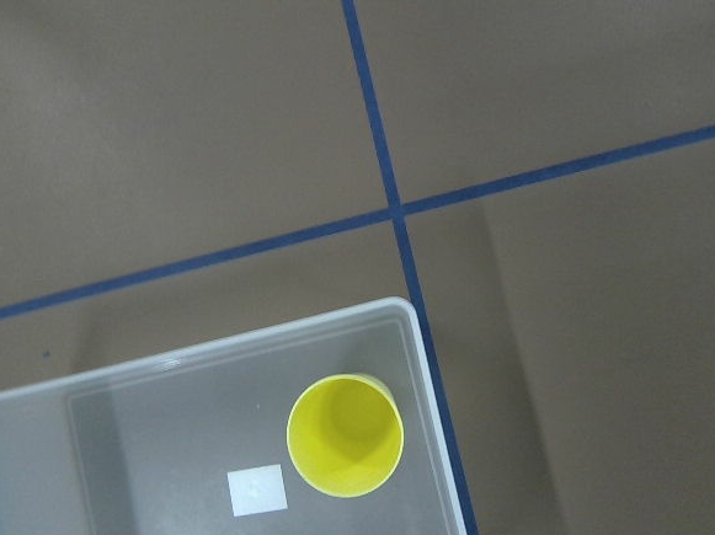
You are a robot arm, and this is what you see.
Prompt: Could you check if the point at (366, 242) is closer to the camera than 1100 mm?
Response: Yes.

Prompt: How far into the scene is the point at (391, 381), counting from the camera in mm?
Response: Around 464 mm.

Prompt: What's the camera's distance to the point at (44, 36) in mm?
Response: Around 529 mm.

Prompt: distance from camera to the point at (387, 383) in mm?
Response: Around 464 mm.

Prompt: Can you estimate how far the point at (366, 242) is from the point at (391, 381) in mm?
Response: Around 117 mm.

